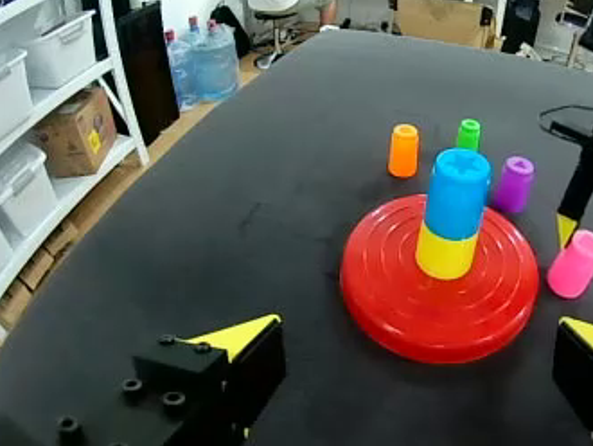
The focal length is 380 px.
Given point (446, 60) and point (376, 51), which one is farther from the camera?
point (376, 51)

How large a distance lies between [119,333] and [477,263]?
1.056 ft

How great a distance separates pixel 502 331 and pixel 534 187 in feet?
0.73

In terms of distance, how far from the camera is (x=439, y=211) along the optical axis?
246 mm

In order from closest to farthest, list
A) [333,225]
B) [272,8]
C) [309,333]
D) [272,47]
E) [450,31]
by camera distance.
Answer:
[309,333] < [333,225] < [450,31] < [272,8] < [272,47]

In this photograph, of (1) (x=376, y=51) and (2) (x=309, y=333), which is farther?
(1) (x=376, y=51)

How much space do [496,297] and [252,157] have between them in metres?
0.33

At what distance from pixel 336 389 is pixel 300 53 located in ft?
2.17

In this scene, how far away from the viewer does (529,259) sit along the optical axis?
28.2 centimetres

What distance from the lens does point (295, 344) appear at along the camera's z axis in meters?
0.29

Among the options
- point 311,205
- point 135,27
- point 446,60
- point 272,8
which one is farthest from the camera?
point 272,8

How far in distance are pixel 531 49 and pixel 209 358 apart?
2.48 metres

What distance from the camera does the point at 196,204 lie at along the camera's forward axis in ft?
1.38

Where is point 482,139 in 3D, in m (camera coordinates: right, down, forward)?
(0.250, -0.114, 0.461)

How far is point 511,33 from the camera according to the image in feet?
6.05

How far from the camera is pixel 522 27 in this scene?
1.79m

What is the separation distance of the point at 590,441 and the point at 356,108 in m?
0.51

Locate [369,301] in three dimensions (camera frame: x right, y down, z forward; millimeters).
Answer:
(54, 60, 283)

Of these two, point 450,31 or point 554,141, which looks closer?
point 554,141

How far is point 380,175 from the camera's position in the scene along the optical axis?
42.4 centimetres

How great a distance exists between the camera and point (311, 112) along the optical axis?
1.783ft

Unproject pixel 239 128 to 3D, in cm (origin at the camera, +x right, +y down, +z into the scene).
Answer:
(-8.5, -13.0, 52.6)

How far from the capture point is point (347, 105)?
552mm
